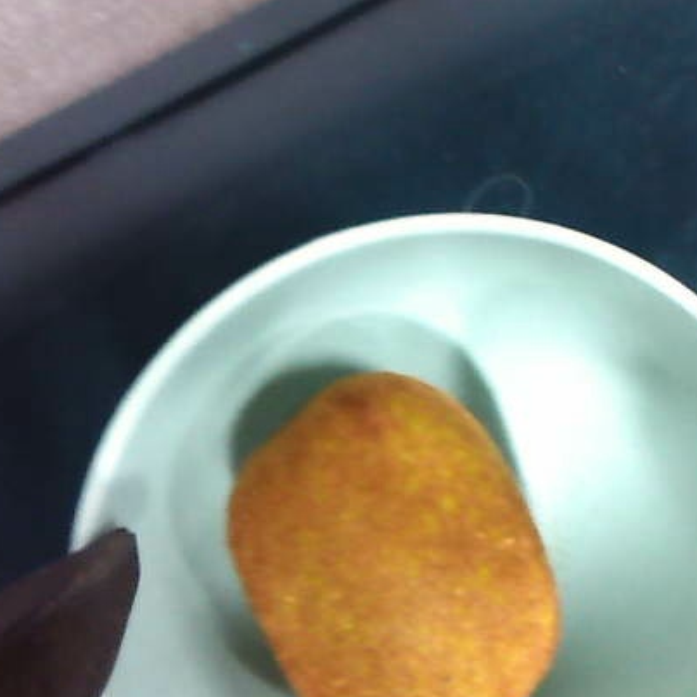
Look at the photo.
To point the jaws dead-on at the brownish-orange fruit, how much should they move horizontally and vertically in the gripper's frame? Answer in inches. Left 0.3 in, down 0.5 in.
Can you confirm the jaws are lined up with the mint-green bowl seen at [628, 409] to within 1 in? No.
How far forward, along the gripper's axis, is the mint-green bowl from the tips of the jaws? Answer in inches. 2.2 in.
